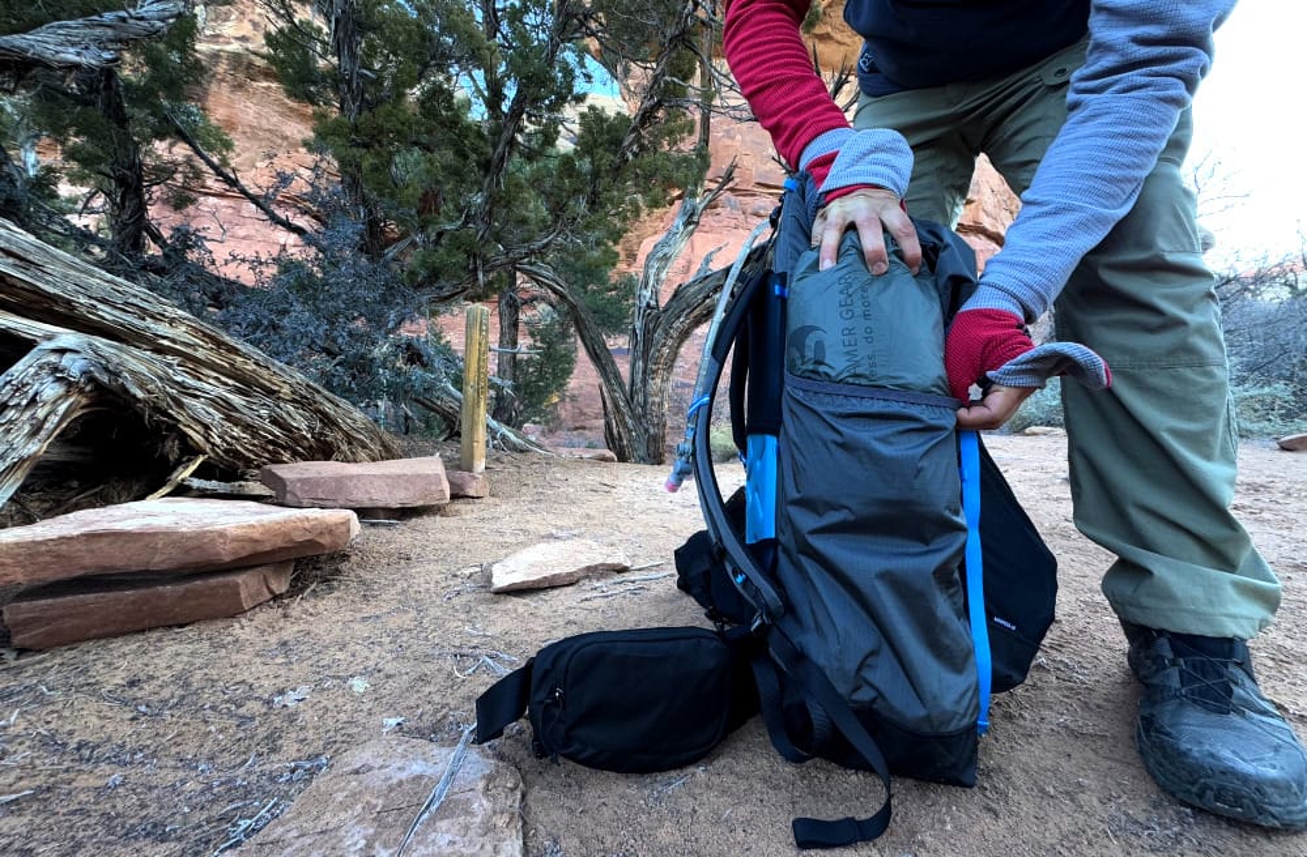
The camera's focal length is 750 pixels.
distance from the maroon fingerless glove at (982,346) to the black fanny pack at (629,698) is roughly 44.3 centimetres
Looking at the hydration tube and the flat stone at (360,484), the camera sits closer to the hydration tube.
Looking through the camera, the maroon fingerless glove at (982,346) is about 66.8 centimetres away.
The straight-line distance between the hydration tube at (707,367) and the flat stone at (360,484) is 92.4 centimetres.
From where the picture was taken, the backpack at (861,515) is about 63.6 centimetres away.
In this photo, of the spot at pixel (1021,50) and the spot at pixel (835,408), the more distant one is the spot at pixel (1021,50).
